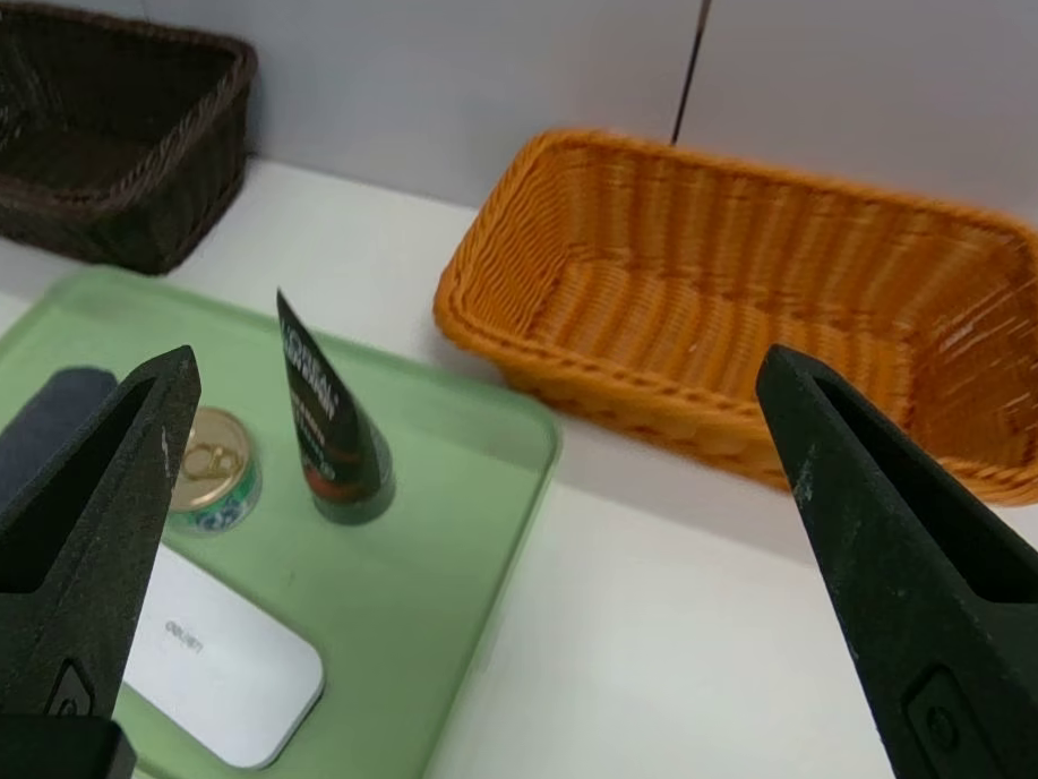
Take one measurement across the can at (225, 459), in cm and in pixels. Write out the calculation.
Actual span ~ 6.4 cm
Edges: (205, 532), (237, 418)
Apparent span = sqrt((237 - 205)**2 + (532 - 418)**2) = 118 px
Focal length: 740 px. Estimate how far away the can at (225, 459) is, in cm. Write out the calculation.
Distance = focal length * actual span / apparent span = 740 * 6.4 / 118 = 40.1 cm
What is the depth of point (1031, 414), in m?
0.33
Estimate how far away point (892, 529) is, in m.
0.08
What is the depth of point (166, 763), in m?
0.34
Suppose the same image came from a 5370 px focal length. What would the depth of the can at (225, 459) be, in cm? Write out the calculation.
Distance = focal length * actual span / apparent span = 5370 * 6.4 / 118 = 291.3 cm
